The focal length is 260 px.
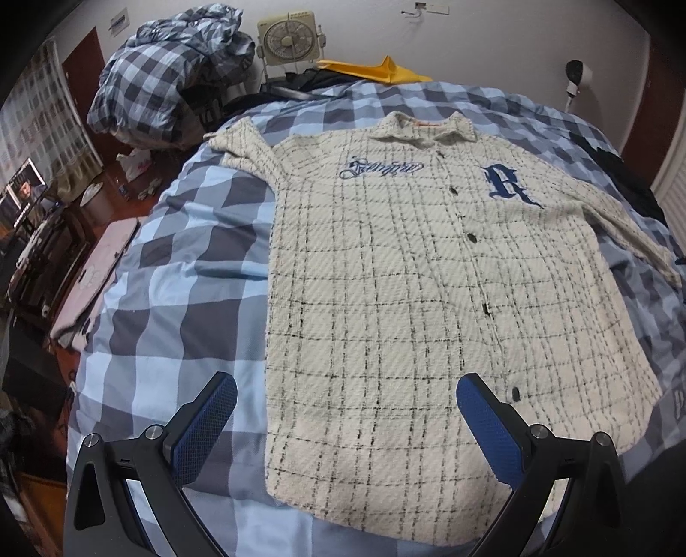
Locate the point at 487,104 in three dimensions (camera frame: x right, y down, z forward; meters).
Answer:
(0.445, -0.616, 0.590)

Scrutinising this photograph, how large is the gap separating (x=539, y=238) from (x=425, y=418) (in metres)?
0.294

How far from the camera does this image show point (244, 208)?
384mm

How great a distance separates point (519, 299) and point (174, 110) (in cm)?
145.2

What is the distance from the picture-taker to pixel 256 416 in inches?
9.00

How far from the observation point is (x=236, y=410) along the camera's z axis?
0.231 meters

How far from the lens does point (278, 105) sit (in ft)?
2.159

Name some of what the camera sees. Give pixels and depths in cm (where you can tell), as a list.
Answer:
- small fan (288, 41)
- bundled checked duvet (171, 72)
- cream shirt (386, 300): 27.2 cm

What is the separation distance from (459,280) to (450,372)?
10.6 cm

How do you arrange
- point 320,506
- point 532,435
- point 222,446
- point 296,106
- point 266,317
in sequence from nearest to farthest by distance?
point 532,435
point 320,506
point 222,446
point 266,317
point 296,106

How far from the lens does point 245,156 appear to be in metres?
0.451

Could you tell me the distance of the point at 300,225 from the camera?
329mm

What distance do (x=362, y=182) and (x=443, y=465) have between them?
1.276 ft

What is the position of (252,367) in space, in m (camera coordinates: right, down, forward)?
(-0.099, 0.074, 0.255)

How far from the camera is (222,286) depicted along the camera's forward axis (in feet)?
1.006

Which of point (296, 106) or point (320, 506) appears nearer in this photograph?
point (320, 506)

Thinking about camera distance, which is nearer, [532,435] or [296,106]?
[532,435]

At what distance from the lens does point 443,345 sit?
243mm
